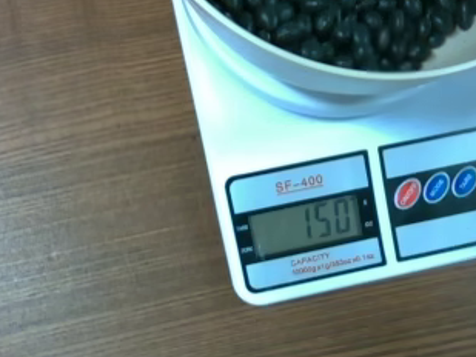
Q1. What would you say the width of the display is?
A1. 20 millimeters or so.

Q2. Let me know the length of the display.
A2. That's around 50 millimeters.

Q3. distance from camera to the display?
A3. 236 millimeters.

